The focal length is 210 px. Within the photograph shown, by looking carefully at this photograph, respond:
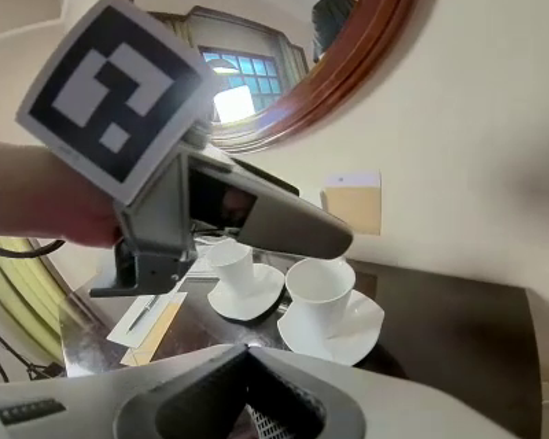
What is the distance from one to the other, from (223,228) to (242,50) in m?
0.401

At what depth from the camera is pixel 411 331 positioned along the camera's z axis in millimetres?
246

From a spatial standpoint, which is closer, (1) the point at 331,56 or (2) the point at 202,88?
(2) the point at 202,88

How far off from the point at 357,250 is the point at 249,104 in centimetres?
36.5

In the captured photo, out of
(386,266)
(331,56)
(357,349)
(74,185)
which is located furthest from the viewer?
(386,266)

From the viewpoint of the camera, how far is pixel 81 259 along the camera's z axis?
2.919 ft

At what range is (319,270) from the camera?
0.908ft

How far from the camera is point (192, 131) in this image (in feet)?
0.327

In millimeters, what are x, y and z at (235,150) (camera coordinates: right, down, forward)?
(-84, -156, 446)

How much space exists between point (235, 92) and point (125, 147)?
0.388m

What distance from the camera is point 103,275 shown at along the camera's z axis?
11.7 centimetres

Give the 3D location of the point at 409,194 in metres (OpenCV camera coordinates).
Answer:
(0.222, -0.044, 0.316)

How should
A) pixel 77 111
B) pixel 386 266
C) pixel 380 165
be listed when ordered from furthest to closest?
pixel 386 266 → pixel 380 165 → pixel 77 111

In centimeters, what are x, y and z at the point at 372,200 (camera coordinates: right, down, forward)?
(17.4, -3.4, 35.8)

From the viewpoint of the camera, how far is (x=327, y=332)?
26.1 centimetres

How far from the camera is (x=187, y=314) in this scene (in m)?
0.362

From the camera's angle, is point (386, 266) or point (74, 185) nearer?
point (74, 185)

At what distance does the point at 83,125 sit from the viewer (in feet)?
0.220

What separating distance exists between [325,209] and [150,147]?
1.216 ft

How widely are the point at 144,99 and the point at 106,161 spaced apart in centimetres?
3.4

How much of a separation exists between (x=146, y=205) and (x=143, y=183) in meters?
0.012

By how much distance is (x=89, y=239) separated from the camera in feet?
0.347

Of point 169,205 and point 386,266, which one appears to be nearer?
point 169,205
